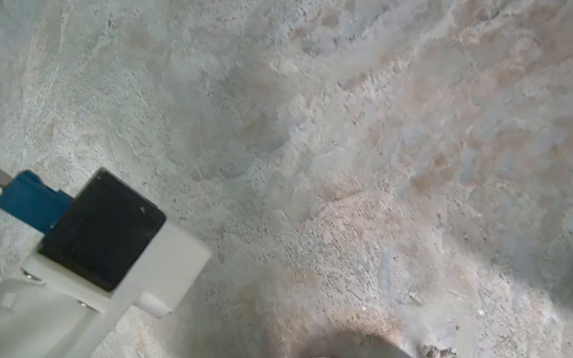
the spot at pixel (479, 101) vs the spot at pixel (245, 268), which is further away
spot at pixel (245, 268)
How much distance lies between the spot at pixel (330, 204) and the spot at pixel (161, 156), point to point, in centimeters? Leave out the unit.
12.4
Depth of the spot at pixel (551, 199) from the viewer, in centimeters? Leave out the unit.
12.4
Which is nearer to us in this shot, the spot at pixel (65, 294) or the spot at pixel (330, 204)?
spot at pixel (65, 294)
